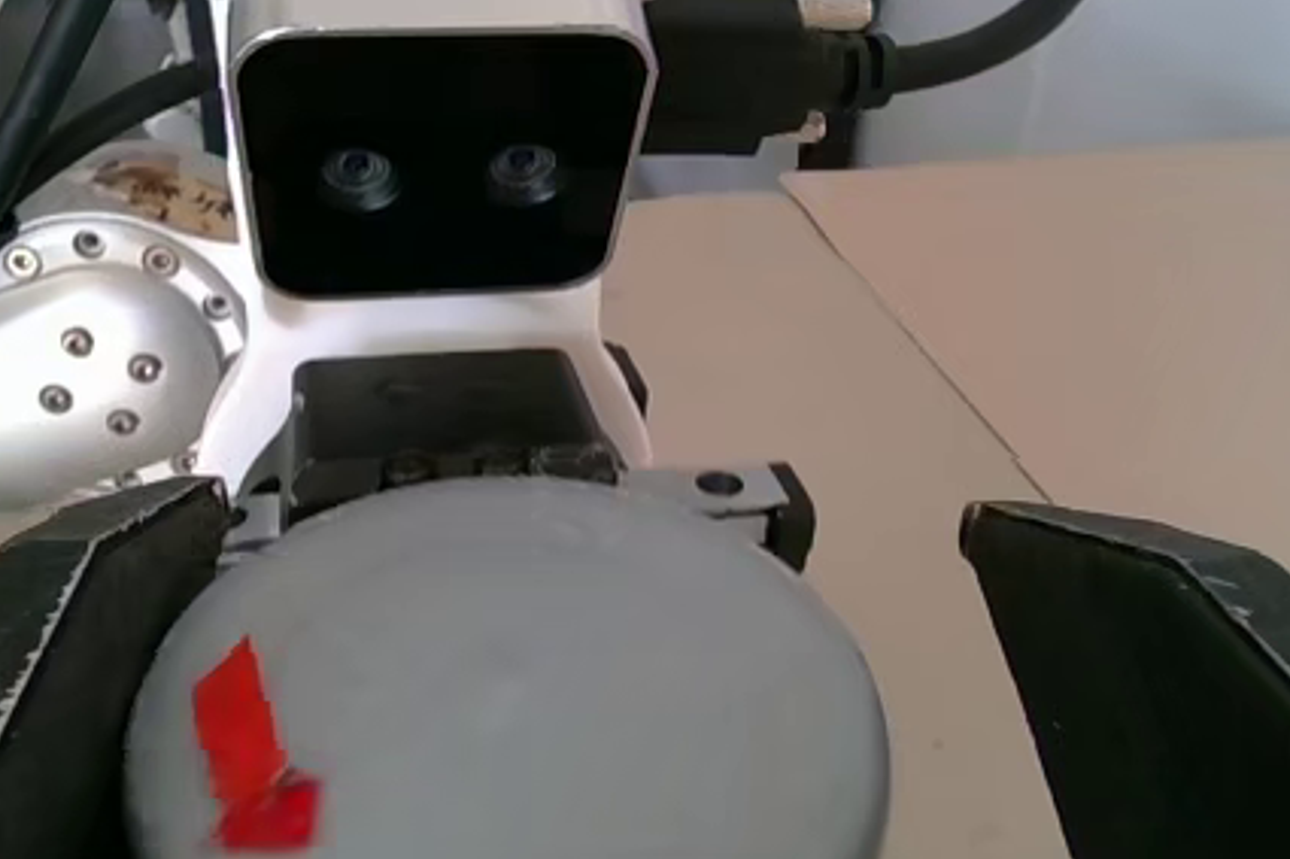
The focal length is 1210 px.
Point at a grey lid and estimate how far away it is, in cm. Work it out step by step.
Location: (517, 742)
Edge pixels: (133, 728), (887, 783)
Apparent span = √((887 − 133)² + (783 − 728)²) = 756 px
True span ≈ 4.6 cm
Depth = focal length × true span ÷ apparent span = 1210 × 4.6 ÷ 756 = 7.4 cm
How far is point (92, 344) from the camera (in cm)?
20.8
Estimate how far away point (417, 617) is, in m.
0.080
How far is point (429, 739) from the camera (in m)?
0.071
